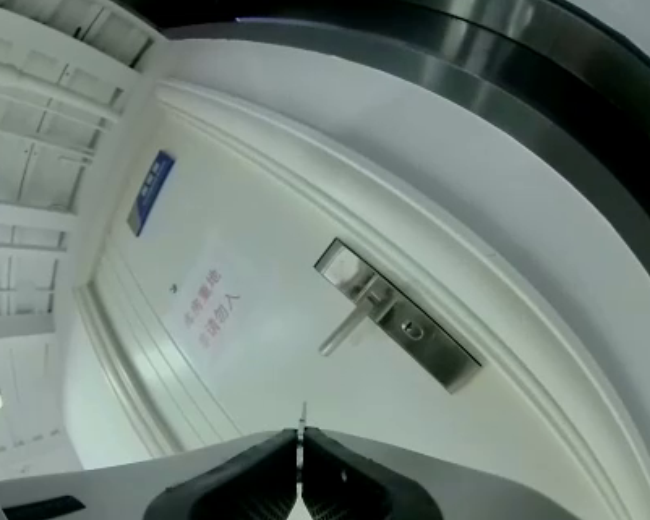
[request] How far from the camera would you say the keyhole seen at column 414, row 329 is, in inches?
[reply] 15.2 inches
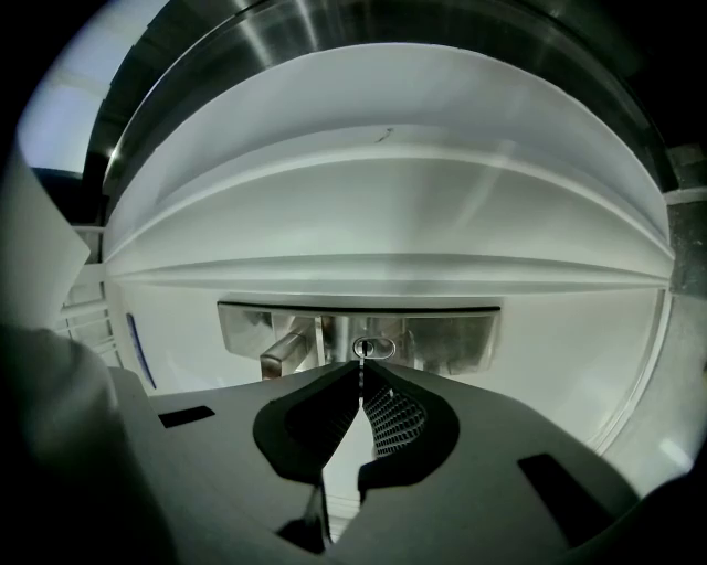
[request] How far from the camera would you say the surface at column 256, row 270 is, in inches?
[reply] 5.4 inches
